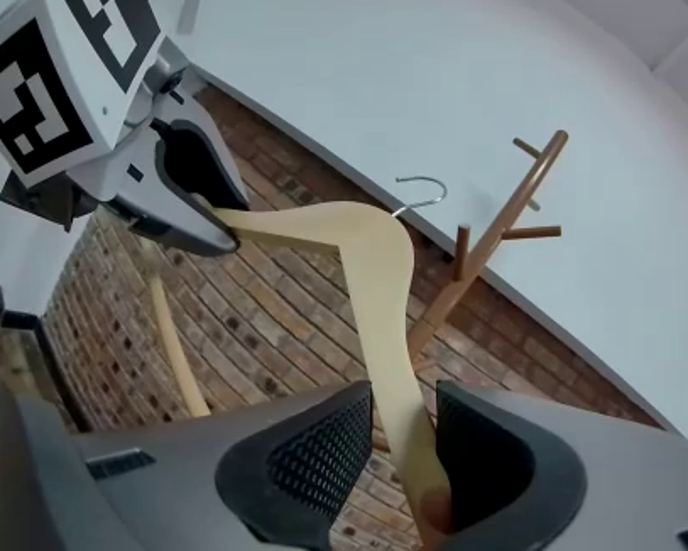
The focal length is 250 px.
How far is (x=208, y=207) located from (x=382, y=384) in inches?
7.76

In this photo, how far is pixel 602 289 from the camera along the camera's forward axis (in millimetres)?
453

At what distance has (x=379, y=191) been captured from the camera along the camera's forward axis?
0.613 metres

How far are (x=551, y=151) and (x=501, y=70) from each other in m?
0.536

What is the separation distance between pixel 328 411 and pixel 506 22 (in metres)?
1.410

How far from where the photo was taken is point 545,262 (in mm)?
493

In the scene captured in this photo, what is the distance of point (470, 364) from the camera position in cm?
61.6

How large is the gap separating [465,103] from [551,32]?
806mm

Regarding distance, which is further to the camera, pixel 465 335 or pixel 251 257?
pixel 251 257

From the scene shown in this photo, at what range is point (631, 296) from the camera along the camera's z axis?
0.430m

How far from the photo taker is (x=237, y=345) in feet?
2.385

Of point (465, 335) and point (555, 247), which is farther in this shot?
point (465, 335)

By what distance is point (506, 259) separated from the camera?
0.511 meters

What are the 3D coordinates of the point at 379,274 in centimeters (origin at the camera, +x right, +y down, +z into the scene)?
(1.8, 0.0, 13.0)

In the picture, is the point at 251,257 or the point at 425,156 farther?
the point at 251,257

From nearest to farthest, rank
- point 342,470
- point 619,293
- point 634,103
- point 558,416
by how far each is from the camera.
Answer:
point 558,416 → point 342,470 → point 619,293 → point 634,103

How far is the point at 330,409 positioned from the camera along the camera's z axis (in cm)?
8.6

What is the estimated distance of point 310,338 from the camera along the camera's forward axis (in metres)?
0.700

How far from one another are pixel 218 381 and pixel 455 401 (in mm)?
795

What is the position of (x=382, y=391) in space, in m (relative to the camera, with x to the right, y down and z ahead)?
(0.016, 0.052, 0.110)

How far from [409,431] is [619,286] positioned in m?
0.791

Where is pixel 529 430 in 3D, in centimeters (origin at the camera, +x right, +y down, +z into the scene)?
(4.9, 4.6, 5.4)

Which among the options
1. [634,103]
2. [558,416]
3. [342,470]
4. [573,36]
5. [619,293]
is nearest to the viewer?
[558,416]
